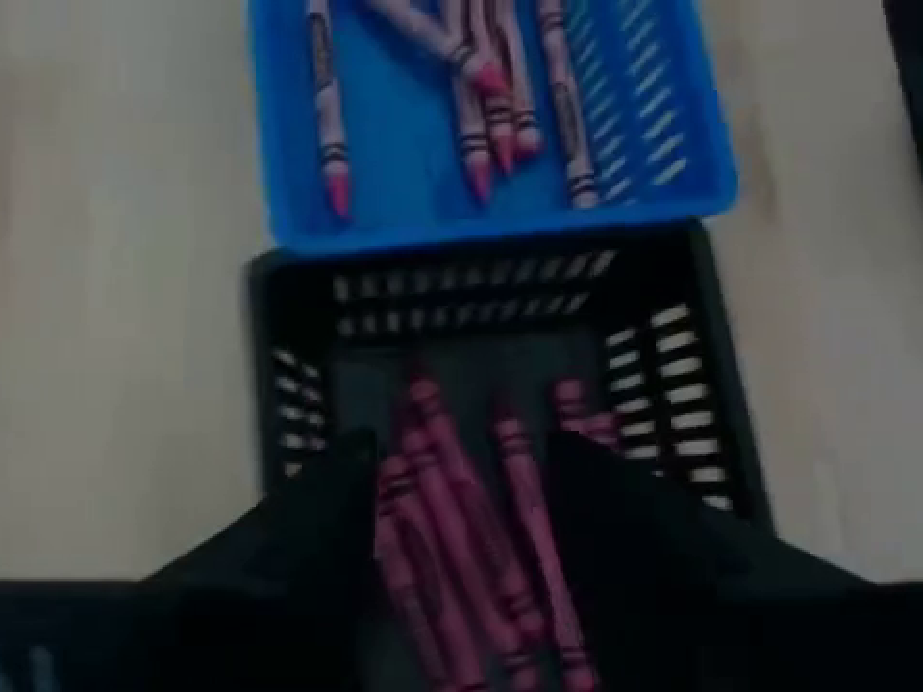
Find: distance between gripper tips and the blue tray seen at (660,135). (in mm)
My estimate: 116 mm.
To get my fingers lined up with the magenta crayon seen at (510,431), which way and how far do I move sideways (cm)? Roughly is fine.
Best guess: 2 cm right.
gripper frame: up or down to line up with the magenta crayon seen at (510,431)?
Move down.
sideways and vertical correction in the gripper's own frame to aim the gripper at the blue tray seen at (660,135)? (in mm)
Go 58 mm right and 53 mm up.
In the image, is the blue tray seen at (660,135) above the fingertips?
Yes.
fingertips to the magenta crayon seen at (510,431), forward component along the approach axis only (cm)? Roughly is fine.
Around 7 cm to go.
